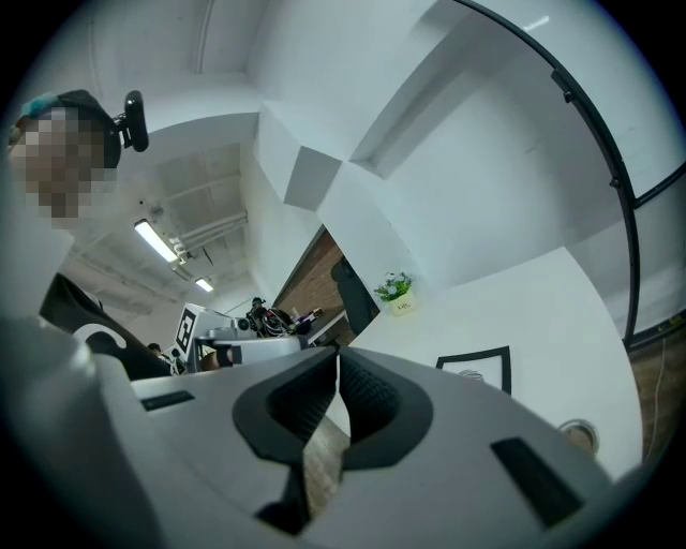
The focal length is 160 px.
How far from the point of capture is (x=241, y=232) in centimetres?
297.5

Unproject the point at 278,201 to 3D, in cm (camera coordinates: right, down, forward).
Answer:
(-61.6, -63.3, 141.6)

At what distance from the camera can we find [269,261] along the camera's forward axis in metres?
2.417

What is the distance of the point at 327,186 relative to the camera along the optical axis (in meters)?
0.802

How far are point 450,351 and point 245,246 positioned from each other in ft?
12.827

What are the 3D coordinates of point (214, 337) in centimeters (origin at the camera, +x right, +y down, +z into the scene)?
(-15.3, 8.3, 15.5)

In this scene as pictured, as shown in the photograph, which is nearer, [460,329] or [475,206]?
[460,329]

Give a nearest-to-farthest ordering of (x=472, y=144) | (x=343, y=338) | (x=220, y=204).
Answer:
(x=472, y=144), (x=343, y=338), (x=220, y=204)

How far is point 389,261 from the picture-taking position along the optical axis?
73.2cm

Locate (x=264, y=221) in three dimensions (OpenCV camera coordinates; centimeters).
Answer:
(-98.9, -58.1, 187.7)

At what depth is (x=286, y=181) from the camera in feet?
2.554

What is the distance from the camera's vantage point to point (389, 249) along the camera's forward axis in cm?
70.3

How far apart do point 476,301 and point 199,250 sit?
3.565 meters

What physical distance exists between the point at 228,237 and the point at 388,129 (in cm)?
336.1

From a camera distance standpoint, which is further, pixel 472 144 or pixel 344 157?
pixel 344 157

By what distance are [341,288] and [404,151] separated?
1.028 m

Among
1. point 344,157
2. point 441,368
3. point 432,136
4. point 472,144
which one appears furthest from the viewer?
point 344,157

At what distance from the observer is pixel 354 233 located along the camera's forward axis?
822 mm

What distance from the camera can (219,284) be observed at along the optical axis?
3.904 metres

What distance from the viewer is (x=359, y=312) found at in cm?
110.6

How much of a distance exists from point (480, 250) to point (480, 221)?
0.126 m

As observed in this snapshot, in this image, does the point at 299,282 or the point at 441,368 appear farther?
the point at 299,282

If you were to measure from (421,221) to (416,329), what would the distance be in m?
0.509
